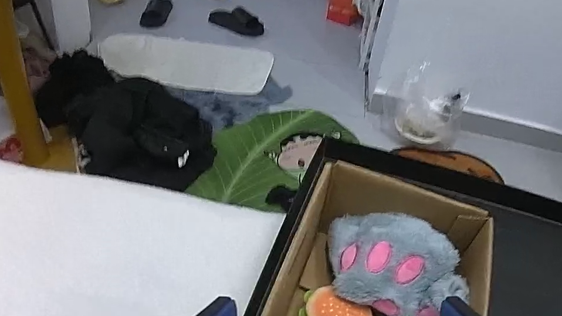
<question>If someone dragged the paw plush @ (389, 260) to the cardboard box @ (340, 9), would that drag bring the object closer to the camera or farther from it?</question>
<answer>Farther.</answer>
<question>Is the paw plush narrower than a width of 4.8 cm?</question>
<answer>No.</answer>
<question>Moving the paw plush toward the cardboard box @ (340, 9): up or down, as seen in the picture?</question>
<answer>Up.</answer>
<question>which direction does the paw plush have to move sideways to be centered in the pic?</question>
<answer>Left.</answer>
